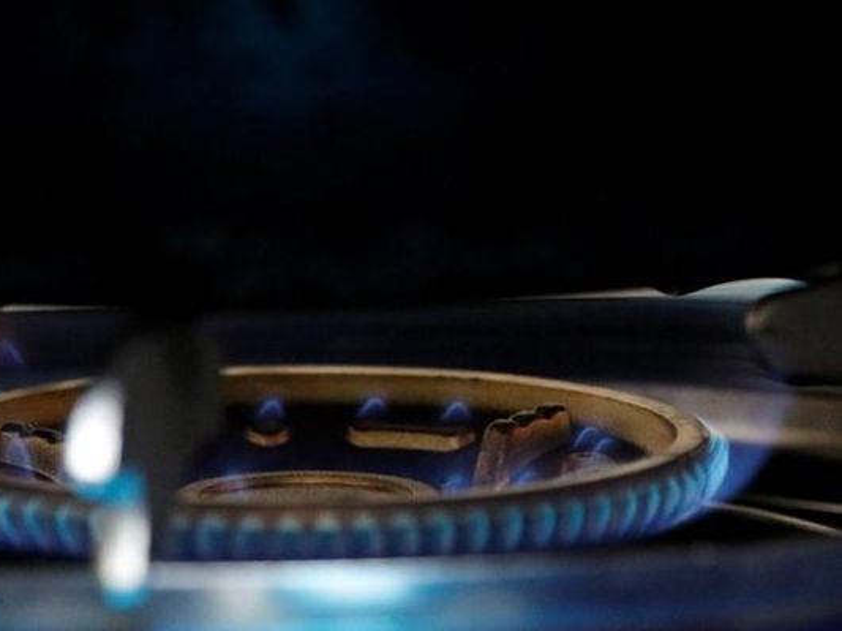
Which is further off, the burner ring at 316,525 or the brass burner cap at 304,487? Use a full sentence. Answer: In terms of distance to the camera, between the burner ring at 316,525 and the brass burner cap at 304,487 the larger belongs to the brass burner cap.
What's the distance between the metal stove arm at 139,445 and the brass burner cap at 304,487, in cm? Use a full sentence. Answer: A string stretched from the metal stove arm at 139,445 to the brass burner cap at 304,487 would measure 8.2 cm.
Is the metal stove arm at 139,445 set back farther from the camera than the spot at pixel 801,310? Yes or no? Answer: No.
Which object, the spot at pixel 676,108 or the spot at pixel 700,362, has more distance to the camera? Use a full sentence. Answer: In terms of distance to the camera, between the spot at pixel 676,108 and the spot at pixel 700,362 the larger belongs to the spot at pixel 700,362.
